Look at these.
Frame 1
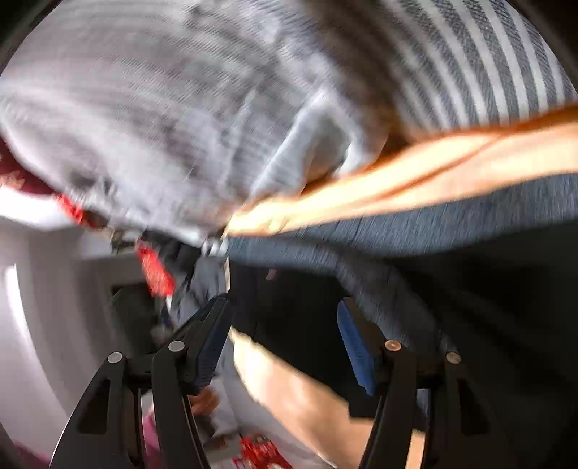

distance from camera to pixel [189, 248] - 0.733 m
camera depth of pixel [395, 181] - 0.145 m
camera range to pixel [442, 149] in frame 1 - 0.106 m
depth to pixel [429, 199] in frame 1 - 0.134 m
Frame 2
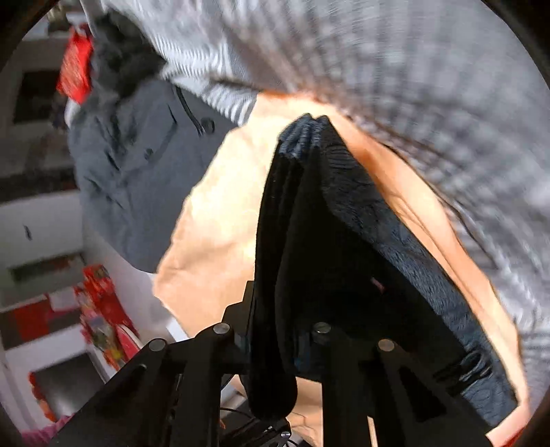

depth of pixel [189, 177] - 0.280 m
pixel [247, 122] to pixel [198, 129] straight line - 0.091 m
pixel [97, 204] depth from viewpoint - 0.387 m
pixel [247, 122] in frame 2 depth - 0.227 m
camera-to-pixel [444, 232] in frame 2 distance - 0.139 m
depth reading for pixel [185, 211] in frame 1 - 0.338 m
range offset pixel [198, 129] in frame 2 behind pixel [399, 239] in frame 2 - 0.118 m
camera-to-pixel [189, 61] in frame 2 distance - 0.205 m
